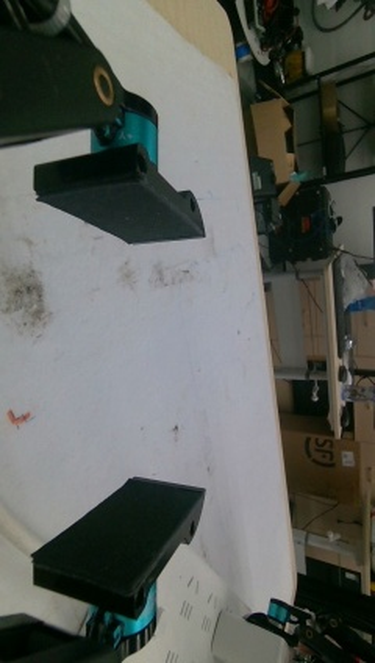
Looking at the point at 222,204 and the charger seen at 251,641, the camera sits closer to the charger seen at 251,641.
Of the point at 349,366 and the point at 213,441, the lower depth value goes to the point at 213,441.
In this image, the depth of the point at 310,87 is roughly 2583 millimetres.
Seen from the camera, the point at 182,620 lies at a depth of 216 millimetres.
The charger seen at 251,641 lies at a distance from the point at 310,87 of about 3272 millimetres.
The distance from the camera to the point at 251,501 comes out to 412 millimetres.
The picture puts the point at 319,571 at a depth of 2594 millimetres.
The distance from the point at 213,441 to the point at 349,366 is 1615 millimetres.
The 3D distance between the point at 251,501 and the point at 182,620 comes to 213 millimetres.
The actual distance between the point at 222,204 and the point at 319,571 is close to 3148 millimetres.
